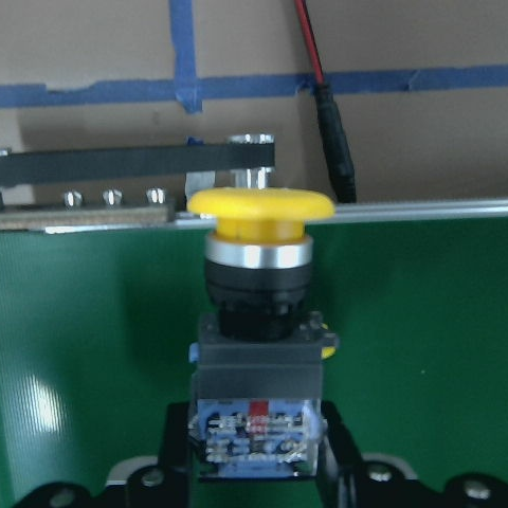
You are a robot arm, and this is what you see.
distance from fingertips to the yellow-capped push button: 0.08 metres.
